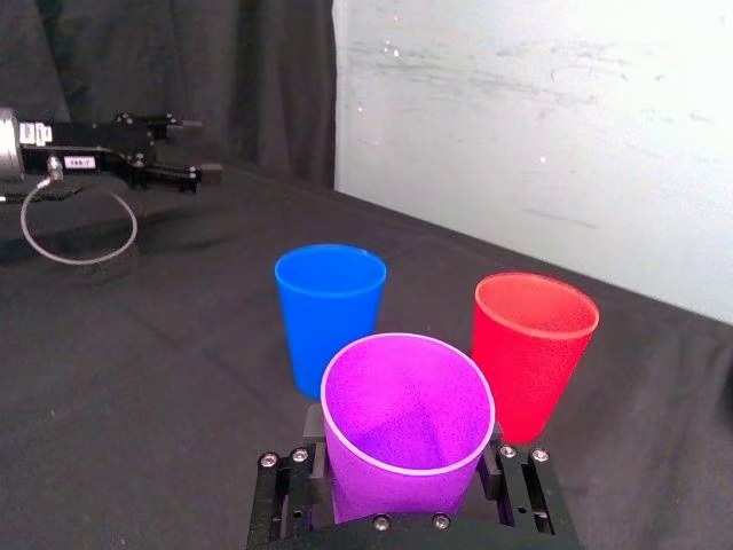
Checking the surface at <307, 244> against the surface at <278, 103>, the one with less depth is the surface at <307, 244>.
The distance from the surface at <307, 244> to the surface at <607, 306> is 11.9 inches.
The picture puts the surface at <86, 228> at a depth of 19.2 inches.
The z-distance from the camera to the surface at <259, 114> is 35.8 inches.
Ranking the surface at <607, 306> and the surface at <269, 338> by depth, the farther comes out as the surface at <607, 306>.
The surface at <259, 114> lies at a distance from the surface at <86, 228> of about 20.3 inches.
